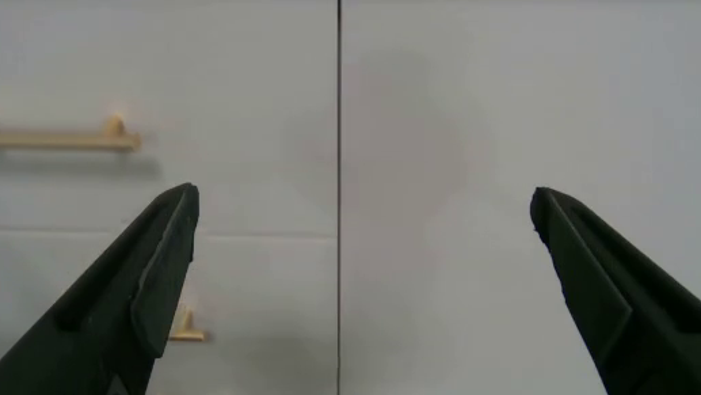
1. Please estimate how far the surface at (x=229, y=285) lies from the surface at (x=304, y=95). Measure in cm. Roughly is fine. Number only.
21
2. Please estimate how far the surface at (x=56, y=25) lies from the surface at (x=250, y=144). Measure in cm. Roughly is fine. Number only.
12
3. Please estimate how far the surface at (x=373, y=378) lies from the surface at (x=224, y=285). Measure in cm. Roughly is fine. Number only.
25
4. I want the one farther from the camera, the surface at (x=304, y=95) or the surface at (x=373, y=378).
surface at (x=373, y=378)
